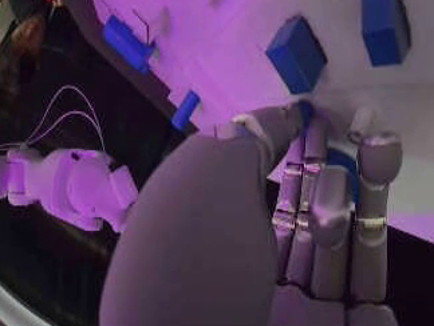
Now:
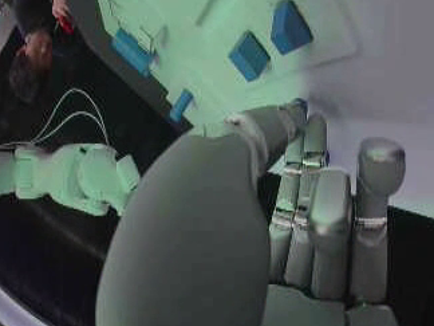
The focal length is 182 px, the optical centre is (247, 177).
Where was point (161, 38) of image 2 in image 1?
[161, 24]
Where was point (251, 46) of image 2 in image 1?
[304, 38]
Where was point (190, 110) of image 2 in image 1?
[197, 114]
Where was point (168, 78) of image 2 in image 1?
[170, 75]
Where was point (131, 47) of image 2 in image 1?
[125, 37]
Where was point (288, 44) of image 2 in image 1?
[385, 51]
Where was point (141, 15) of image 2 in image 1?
out of view
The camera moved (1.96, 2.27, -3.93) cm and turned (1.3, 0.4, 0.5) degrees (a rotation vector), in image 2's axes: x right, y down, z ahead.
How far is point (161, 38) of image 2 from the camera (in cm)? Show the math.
Match in image 1: (161, 24)
Lens distortion: too large to triangulate
Depth ≈ 17.1 cm
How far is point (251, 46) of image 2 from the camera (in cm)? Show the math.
Match in image 1: (304, 38)
Lens distortion: too large to triangulate
Depth ≈ 10.4 cm
